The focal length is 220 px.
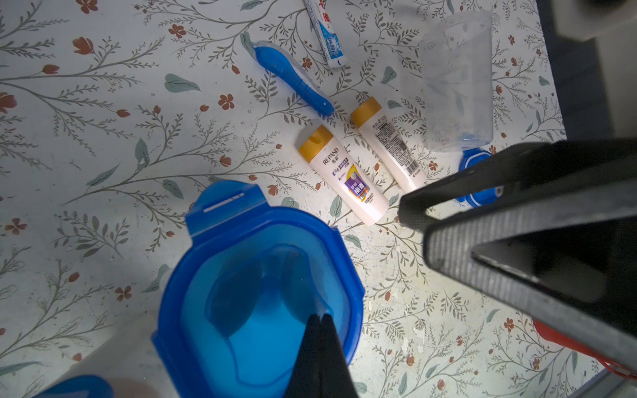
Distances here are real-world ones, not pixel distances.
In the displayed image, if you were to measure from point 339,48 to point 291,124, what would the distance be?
114 mm

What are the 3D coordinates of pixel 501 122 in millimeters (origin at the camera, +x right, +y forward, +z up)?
(309, 373, 120)

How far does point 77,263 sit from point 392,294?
313 millimetres

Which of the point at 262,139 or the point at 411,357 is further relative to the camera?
the point at 411,357

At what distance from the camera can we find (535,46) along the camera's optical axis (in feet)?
1.390

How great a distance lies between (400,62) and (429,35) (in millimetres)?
42

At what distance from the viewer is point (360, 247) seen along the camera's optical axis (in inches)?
10.59

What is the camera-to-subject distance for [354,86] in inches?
11.43

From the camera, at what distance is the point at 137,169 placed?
20.6cm

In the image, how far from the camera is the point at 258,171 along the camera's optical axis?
0.788 feet

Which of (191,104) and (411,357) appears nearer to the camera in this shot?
(191,104)

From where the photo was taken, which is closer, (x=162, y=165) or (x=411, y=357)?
(x=162, y=165)

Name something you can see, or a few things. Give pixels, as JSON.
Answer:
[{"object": "loose blue lid", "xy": [470, 161]}]

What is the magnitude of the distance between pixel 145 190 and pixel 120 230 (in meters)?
0.038

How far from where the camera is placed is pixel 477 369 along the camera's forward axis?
30.4 centimetres

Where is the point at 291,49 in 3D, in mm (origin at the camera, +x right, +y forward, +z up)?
(-31, 267, 168)

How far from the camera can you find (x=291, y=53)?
0.267 metres

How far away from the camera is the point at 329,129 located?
273 millimetres
